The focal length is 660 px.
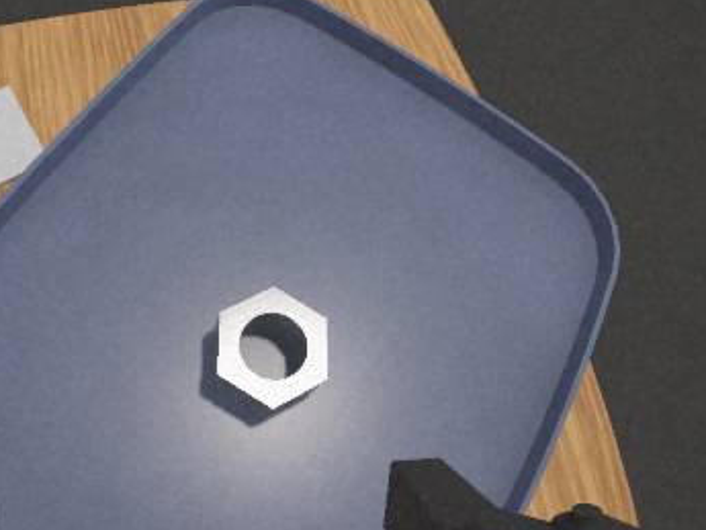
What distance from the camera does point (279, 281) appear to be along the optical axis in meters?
0.260

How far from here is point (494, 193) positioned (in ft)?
1.013

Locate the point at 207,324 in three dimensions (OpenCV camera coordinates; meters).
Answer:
(-0.055, 0.023, 0.244)

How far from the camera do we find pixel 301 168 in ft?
0.927

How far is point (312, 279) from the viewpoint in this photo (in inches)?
10.40

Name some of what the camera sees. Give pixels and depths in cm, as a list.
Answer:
- nut [285,324]: 24.1 cm
- tray [121,422]: 22.0 cm

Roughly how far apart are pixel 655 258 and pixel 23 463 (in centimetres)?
31.3

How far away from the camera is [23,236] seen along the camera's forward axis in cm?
23.4

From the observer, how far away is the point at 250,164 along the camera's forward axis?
27.6cm

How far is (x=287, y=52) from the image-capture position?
306mm

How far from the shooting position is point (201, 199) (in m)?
0.263

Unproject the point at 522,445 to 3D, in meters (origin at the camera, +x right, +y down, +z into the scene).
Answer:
(0.073, 0.074, 0.264)
